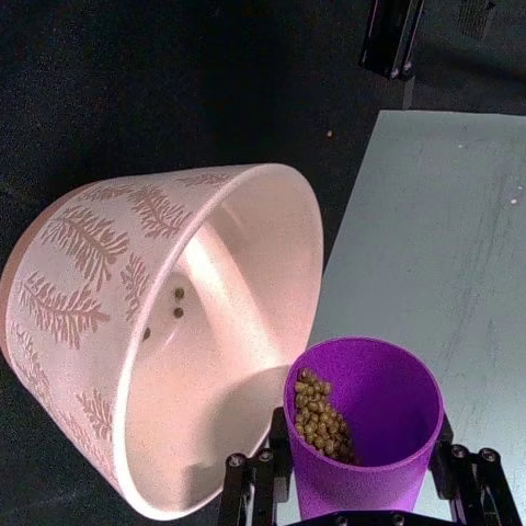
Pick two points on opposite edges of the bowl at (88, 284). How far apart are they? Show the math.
Real size ≈ 12.5 cm
Edge pixels: (56, 423), (309, 185)
Apparent size = √((309 − 56)² + (423 − 185)²) = 347 px
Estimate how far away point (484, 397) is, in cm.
67.3
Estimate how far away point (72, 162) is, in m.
0.169
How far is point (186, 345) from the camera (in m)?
0.229
